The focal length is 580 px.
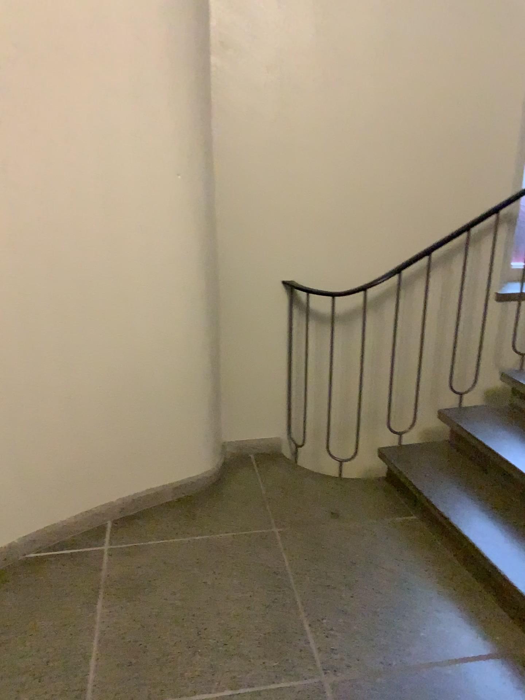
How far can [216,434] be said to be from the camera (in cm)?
288

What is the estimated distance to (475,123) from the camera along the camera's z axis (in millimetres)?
2723

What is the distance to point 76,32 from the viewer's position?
75.6 inches

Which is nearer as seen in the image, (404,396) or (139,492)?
(139,492)

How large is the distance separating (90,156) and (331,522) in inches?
67.9

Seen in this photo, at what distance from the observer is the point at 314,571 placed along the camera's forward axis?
7.03ft

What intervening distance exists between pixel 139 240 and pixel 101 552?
1210 mm

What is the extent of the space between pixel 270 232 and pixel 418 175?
758mm

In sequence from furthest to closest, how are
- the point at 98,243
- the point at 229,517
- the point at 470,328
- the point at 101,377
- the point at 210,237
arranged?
the point at 470,328, the point at 210,237, the point at 229,517, the point at 101,377, the point at 98,243

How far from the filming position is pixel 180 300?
2.39 meters

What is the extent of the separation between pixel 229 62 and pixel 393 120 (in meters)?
0.78

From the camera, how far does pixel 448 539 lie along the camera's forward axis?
2256 mm

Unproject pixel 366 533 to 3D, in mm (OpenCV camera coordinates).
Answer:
(429, 781, 2365)

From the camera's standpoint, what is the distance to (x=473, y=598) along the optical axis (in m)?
2.03

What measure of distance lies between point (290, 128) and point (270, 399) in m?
1.30

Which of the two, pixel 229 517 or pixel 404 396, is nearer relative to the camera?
pixel 229 517

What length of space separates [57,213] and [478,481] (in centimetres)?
198

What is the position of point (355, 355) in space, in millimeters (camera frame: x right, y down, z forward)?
(483, 68, 2967)

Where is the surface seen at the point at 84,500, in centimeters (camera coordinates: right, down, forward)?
(-73, 65, 239)

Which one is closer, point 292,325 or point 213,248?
point 213,248

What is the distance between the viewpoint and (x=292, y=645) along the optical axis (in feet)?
5.94

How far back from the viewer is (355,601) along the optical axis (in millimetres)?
2006

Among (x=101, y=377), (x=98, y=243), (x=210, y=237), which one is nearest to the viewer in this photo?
(x=98, y=243)
